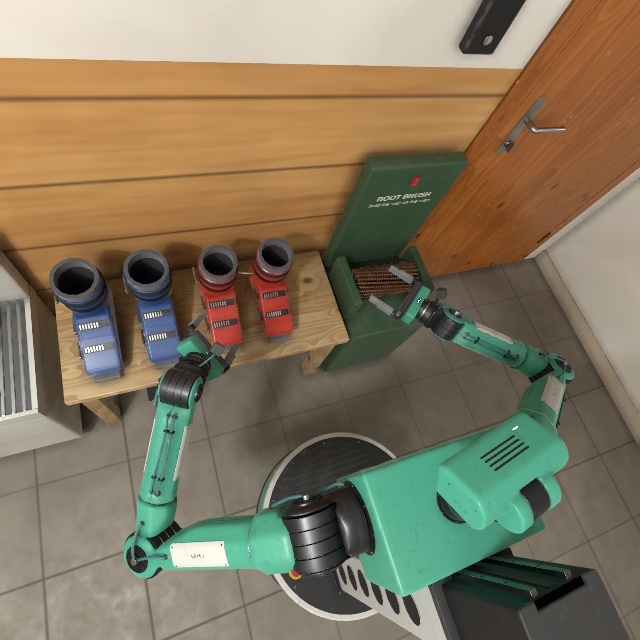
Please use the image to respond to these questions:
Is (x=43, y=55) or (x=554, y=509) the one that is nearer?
(x=43, y=55)

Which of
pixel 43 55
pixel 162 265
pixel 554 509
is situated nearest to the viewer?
pixel 43 55

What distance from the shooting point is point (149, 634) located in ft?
4.45

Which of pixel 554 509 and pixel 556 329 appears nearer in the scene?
pixel 554 509

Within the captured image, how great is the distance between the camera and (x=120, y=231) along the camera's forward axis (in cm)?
116.0

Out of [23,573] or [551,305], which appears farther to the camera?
[551,305]

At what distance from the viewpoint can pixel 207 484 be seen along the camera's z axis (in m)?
1.58

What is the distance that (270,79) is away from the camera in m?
0.87

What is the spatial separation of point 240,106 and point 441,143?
63.8 cm

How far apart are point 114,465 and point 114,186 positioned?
105.0 centimetres

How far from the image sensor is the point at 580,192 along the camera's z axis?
6.016 ft

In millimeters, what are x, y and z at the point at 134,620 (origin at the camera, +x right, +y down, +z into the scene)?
(-617, 999, 1363)

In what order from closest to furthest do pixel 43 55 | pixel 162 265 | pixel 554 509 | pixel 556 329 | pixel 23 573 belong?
pixel 43 55, pixel 162 265, pixel 23 573, pixel 554 509, pixel 556 329

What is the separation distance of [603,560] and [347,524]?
1.79m

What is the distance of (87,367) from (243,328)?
0.47 metres

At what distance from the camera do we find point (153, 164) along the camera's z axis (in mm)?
980

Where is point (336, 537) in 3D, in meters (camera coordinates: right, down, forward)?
(0.029, 0.386, 0.728)

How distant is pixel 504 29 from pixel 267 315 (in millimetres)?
952

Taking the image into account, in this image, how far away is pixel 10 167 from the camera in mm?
872

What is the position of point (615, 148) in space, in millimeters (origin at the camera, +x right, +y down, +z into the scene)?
(1131, -656, 1568)

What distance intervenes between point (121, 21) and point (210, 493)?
57.58 inches

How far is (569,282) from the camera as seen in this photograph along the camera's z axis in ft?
7.63

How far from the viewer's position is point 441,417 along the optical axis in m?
1.93
